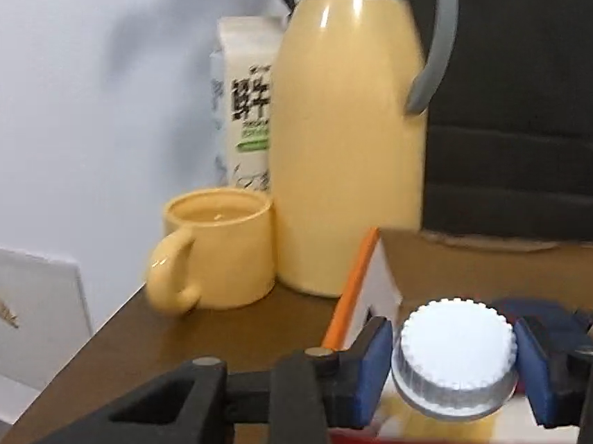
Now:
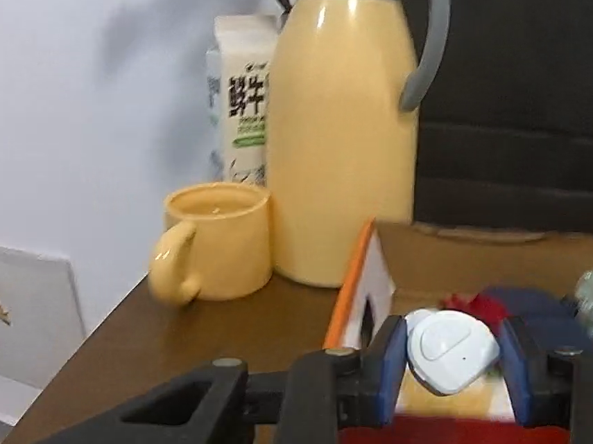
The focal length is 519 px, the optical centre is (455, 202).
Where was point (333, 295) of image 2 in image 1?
[334, 304]
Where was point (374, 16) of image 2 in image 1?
[379, 15]
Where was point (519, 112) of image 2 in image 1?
[533, 116]
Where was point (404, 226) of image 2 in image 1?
[411, 234]
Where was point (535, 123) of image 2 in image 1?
[549, 127]
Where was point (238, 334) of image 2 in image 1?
[236, 346]
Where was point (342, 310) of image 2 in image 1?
[341, 319]
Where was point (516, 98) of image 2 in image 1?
[529, 101]
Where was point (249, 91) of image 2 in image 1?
[253, 94]
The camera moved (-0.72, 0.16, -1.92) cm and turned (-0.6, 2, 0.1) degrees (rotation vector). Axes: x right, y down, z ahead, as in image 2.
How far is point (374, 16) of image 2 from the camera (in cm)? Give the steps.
In image 1: (379, 15)
Lens distortion: too large to triangulate
Estimated depth ≈ 40.1 cm
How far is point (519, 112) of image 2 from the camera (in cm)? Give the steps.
In image 1: (533, 116)
Lens distortion: small
With the camera's turn undone = (533, 116) rotated by (0.6, -2, -0.1) degrees = (515, 111)
Parallax in x = 515 - 519 = -4 px, too small to triangulate
Estimated depth ≈ 56.0 cm
